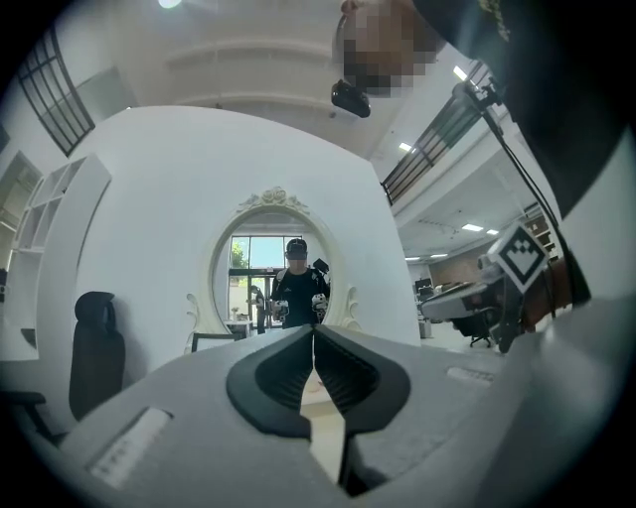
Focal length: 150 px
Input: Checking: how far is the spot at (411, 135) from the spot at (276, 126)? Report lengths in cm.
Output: 485.5 centimetres
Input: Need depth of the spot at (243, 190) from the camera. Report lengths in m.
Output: 0.624 metres
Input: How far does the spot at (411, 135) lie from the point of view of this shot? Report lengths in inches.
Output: 133.8 inches
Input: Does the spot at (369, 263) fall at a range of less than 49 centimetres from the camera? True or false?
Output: false
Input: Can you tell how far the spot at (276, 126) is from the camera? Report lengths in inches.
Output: 35.1 inches
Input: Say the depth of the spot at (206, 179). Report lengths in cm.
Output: 59.6 centimetres
